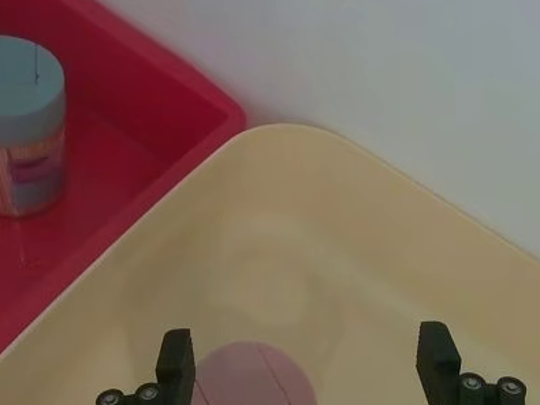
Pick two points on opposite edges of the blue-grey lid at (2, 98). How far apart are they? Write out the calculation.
Actual size ≈ 4.9 cm
Endpoints: (2, 37), (2, 145)
Apparent size = 145 - 37 = 108 px
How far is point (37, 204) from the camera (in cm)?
27.4
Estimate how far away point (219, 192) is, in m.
0.274
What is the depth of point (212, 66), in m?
0.289
